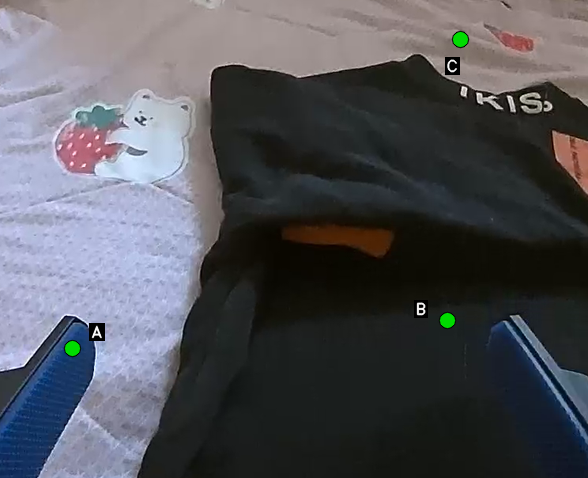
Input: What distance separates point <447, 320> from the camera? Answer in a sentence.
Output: I'd estimate 0.197 metres.
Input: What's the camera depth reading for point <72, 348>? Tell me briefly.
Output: Roughly 0.103 metres.
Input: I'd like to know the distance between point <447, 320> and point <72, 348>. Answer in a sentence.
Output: The distance is about 0.149 metres.
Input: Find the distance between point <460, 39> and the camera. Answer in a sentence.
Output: Its depth is about 0.417 metres.
